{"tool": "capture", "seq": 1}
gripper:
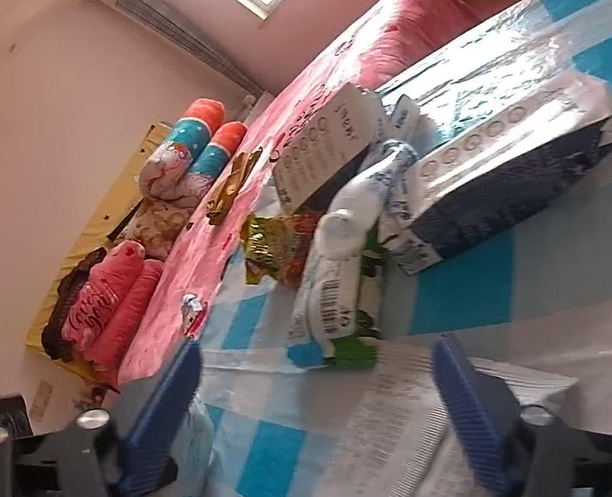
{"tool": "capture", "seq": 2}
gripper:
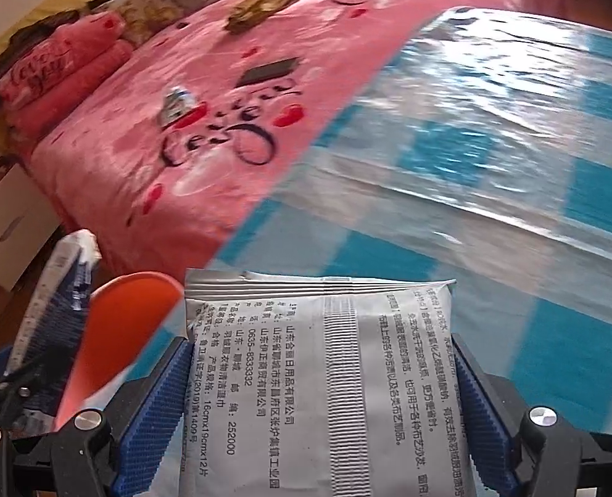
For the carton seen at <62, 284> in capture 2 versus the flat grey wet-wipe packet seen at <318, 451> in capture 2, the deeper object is the carton.
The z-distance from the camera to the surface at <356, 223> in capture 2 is 23 centimeters.
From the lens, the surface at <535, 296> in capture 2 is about 16 centimeters away.
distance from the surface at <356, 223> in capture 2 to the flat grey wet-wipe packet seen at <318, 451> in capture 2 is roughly 16 centimeters
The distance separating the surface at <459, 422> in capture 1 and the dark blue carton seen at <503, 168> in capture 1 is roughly 11 centimeters.
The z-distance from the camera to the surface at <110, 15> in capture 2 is 131 centimeters.
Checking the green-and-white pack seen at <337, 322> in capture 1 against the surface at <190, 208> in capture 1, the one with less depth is the green-and-white pack seen at <337, 322> in capture 1.
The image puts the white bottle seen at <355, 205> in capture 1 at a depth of 19 centimeters.
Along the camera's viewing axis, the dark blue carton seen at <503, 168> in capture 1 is 14 centimeters out.
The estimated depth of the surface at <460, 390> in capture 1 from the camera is 9 centimeters.
